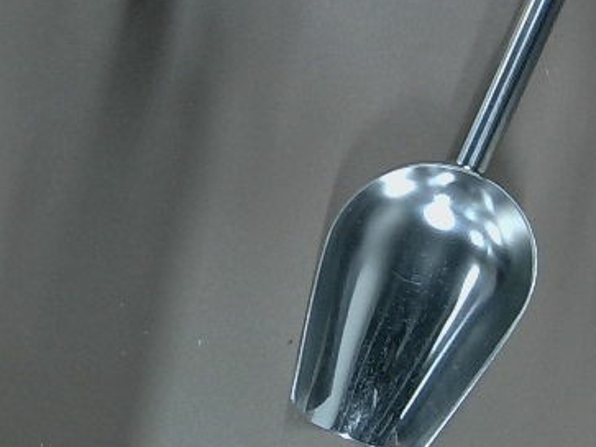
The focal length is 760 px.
From where the picture was taken, the spot at pixel column 58, row 316 is about 38.1 cm away.
The z-distance from the camera to the spot at pixel column 468, row 97 is 38.7 cm.
Along the camera's viewing axis, the spot at pixel column 304, row 224 is 38.5 cm out.
Between the spot at pixel column 468, row 97 and the spot at pixel column 304, row 59, the distance is 8.6 cm.
Going straight from the spot at pixel column 595, row 79 to the spot at pixel column 472, row 179 covers 10.6 cm.
